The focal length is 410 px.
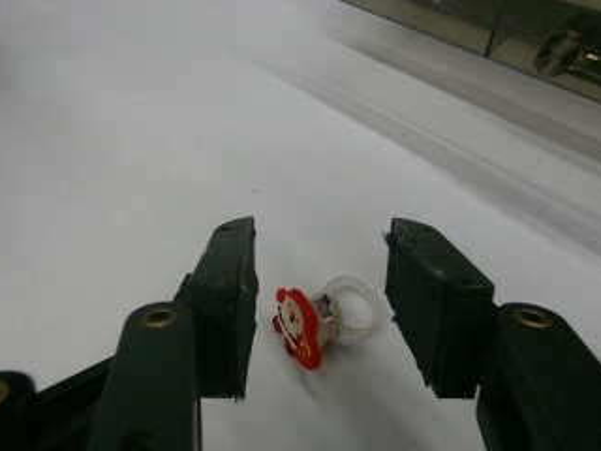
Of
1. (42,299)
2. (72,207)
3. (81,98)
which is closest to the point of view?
(42,299)

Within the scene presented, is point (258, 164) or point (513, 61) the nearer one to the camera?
point (513, 61)

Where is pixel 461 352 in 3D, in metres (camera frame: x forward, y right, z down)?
(0.071, 0.028, 0.022)

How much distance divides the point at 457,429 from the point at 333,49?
182 millimetres

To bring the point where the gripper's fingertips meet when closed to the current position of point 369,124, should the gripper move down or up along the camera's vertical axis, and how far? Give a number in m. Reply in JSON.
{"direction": "up", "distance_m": 0.051}

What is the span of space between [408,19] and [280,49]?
7.7 cm

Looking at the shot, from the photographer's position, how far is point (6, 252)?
0.527 ft

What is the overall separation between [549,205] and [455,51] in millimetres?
97

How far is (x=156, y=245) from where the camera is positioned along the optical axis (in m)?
0.158

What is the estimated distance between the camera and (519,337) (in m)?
0.063

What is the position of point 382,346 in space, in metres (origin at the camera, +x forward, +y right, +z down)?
(0.131, 0.026, 0.039)

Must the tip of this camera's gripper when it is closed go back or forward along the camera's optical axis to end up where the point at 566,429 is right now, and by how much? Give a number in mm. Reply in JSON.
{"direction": "back", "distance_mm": 65}

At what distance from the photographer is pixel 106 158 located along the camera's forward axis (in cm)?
18.5

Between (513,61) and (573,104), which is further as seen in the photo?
(573,104)

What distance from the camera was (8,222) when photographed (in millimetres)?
169

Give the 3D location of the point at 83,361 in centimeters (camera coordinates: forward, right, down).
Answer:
(13.4, -7.3, 4.6)

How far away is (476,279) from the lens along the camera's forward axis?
71 mm

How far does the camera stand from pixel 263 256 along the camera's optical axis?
0.152 meters

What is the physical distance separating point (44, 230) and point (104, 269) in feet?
0.121

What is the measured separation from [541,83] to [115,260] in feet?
0.665

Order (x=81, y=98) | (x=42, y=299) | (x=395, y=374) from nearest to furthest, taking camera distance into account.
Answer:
(x=395, y=374) < (x=42, y=299) < (x=81, y=98)

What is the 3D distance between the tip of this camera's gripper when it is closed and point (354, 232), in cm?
4.5

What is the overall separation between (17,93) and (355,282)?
20.9cm

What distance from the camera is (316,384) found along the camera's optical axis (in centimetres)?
12.7

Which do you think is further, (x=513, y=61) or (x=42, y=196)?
(x=42, y=196)

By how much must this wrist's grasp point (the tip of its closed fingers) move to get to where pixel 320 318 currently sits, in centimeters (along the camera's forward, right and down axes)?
(0.7, 0.0, 2.1)

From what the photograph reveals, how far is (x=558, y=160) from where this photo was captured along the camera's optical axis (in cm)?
16.7
